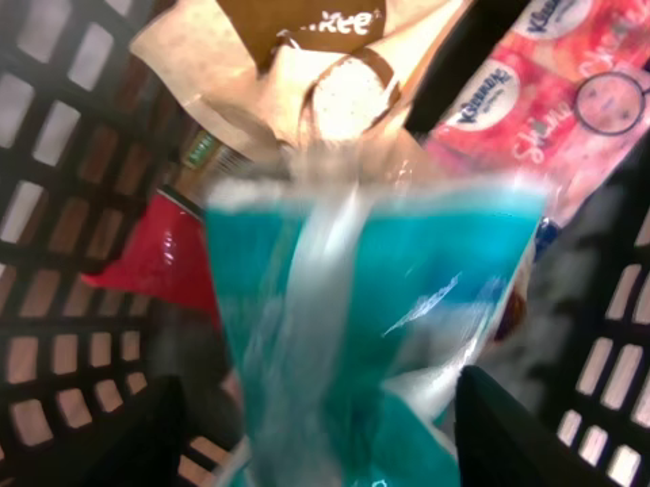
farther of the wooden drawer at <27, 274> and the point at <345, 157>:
Not in frame
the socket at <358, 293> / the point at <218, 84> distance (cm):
Can't see any socket
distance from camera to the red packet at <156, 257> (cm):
22.2
